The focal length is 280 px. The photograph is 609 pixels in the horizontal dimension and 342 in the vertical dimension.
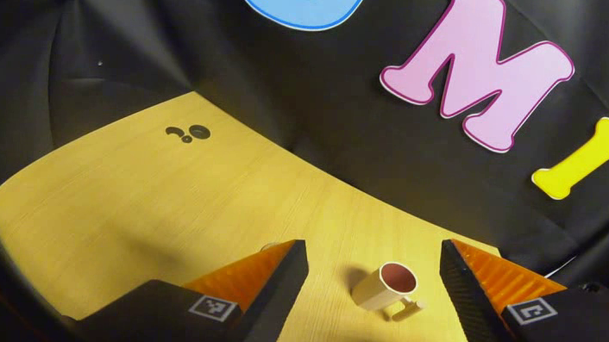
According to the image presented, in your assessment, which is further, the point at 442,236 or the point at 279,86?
the point at 442,236

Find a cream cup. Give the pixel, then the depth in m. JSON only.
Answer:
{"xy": [387, 288], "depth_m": 0.405}

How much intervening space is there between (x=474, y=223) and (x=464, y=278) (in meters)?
0.75

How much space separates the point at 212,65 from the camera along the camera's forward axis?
64.4 centimetres

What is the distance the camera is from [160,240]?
0.41 metres

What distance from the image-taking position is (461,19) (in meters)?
0.36

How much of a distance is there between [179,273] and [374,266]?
395mm

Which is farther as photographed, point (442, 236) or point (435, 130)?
point (442, 236)

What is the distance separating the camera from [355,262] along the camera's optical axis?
55.9 centimetres

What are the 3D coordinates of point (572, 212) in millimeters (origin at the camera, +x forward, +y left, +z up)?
(515, -743, -192)

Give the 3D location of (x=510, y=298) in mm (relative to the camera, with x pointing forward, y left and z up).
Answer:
(73, -70, -61)

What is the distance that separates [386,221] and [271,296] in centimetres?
65.6

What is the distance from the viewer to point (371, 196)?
0.78 m

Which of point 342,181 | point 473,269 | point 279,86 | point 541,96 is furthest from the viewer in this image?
point 342,181

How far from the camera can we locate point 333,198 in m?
0.71

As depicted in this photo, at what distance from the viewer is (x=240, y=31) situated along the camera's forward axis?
54.6 cm

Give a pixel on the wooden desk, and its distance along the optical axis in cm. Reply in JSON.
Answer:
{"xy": [154, 194], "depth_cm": 47.2}

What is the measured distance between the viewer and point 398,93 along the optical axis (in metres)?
0.51

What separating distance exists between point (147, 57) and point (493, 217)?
1133 mm
